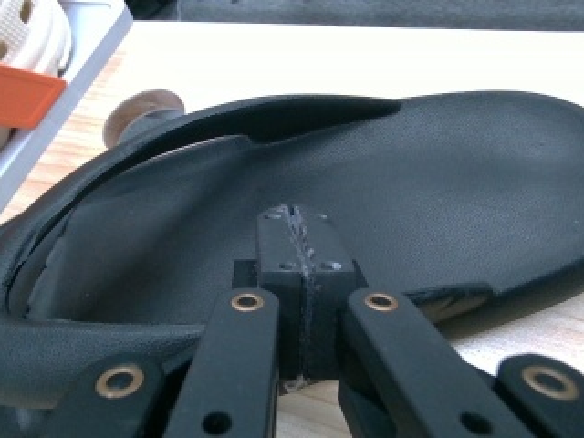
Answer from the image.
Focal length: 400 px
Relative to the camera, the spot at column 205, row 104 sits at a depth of 217 millimetres.
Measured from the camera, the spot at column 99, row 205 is 176 millimetres away.
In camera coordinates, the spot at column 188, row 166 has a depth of 181 millimetres.
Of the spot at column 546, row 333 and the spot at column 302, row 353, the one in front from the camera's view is the spot at column 302, row 353.
